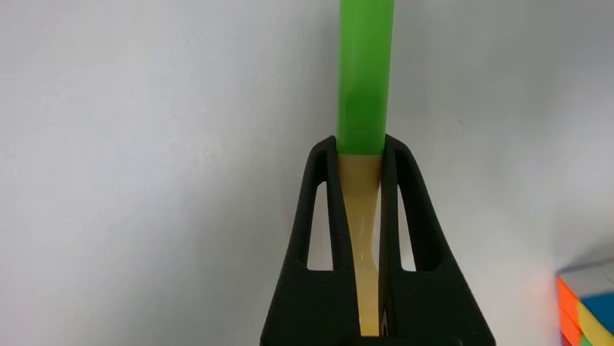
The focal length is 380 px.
Along the camera's viewing axis, point 68,139 is 7 in out.
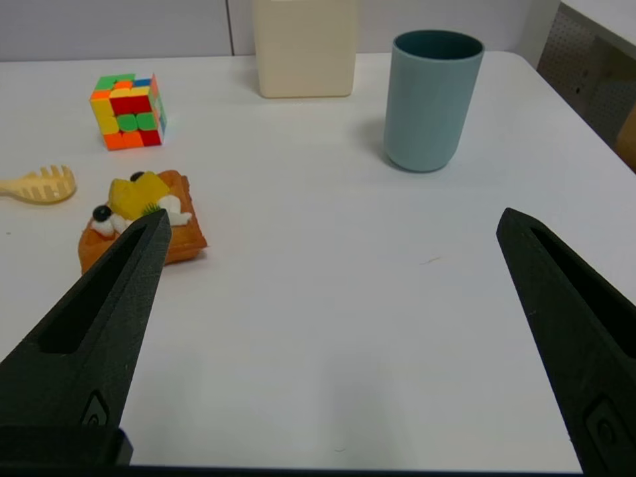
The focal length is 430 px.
Along the camera's viewing axis, point 480,410 is 9 in out.
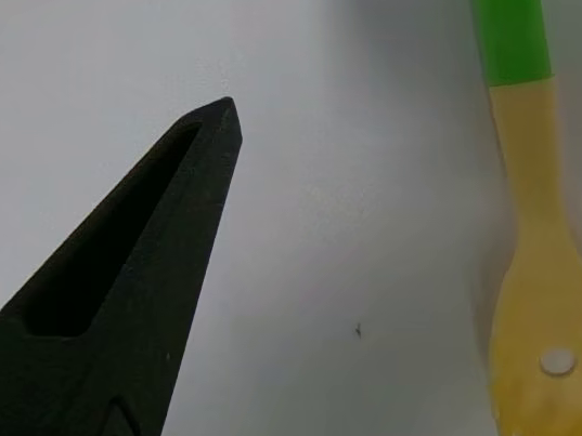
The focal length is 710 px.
Along the camera's viewing axis, point 23,403 is 3 in out.
